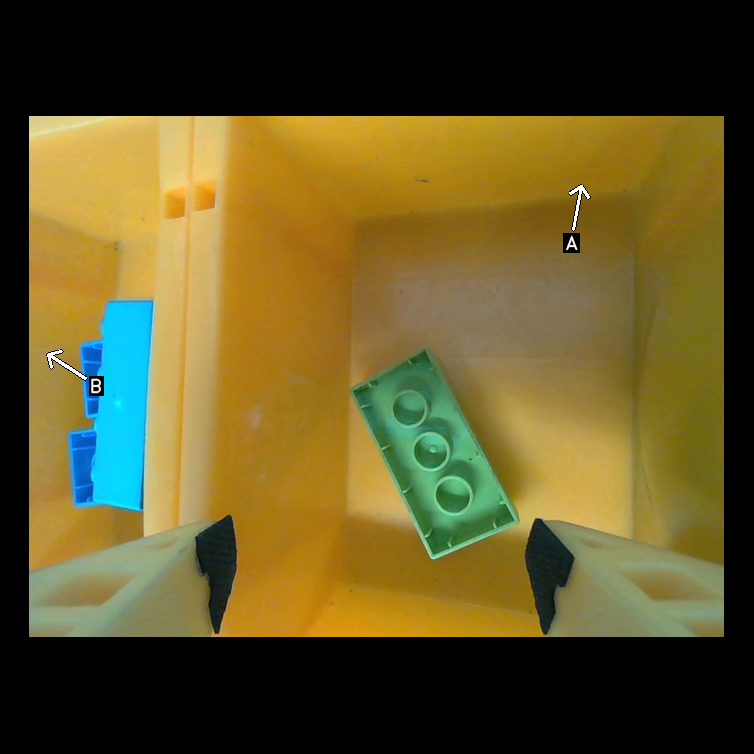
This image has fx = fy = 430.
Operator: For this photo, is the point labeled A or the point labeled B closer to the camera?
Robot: The point labeled A
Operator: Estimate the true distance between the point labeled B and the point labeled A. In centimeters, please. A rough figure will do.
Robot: Roughly 21 centimetres
